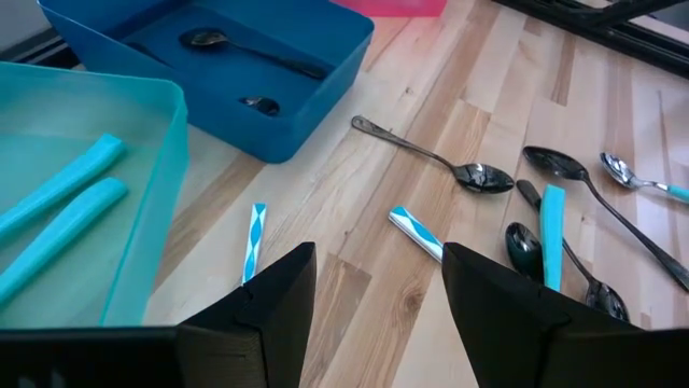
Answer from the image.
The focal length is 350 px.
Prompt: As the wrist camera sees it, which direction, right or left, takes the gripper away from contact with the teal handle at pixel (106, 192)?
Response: right

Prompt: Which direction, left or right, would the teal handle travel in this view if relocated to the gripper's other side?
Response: right

